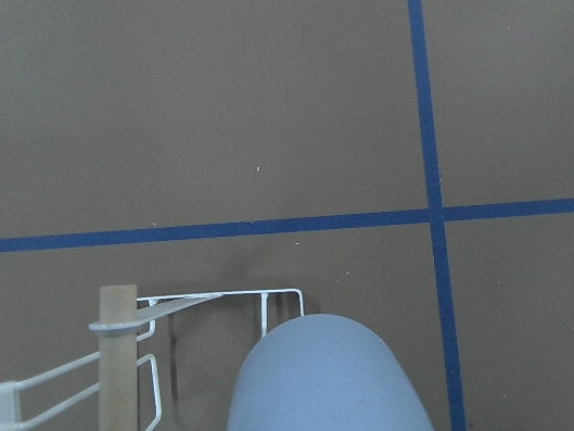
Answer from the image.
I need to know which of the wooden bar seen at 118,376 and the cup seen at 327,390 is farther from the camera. The wooden bar is the more distant one.
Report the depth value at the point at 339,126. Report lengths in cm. That's 37.4 cm.
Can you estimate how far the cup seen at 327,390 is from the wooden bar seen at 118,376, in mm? Roughly 86 mm in a straight line.
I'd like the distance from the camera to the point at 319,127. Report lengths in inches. Somewhere near 14.8 in.
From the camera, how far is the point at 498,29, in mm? About 371 mm from the camera.
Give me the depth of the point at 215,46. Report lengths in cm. Its depth is about 38.8 cm.
